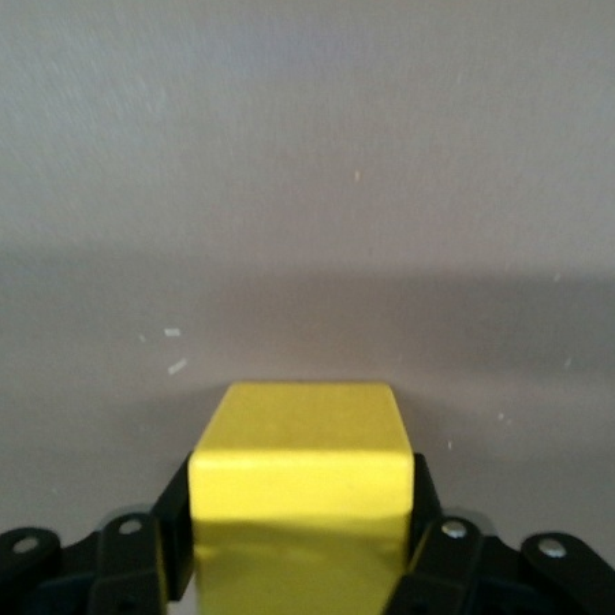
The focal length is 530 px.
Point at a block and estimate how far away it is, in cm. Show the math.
Pixel: (304, 465)
Opposite edges: (190, 498), (412, 498)
Apparent span = 412 - 190 = 222 px
Actual span ~ 5.0 cm
Depth = focal length * actual span / apparent span = 530 * 5.0 / 222 = 11.9 cm
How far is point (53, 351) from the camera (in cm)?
16.0
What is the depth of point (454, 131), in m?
0.15
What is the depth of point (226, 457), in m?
0.12
